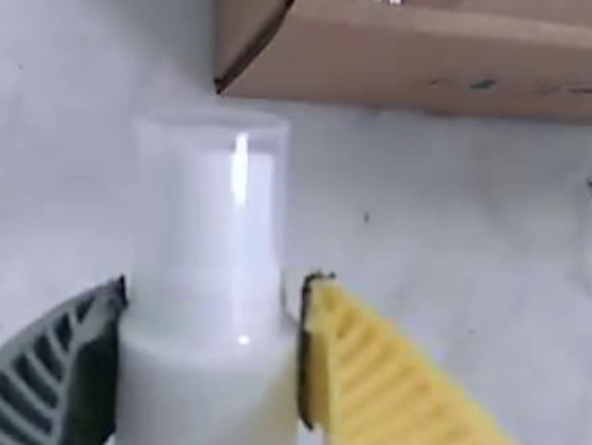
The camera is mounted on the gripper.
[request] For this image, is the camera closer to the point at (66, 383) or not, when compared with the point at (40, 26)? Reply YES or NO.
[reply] YES.
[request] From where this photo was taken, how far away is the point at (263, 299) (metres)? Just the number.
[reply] 0.120
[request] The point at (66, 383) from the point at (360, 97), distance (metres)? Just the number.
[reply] 0.146
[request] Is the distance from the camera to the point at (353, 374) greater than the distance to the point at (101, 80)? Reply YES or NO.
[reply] NO.
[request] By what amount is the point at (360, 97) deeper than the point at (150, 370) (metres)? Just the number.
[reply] 0.121
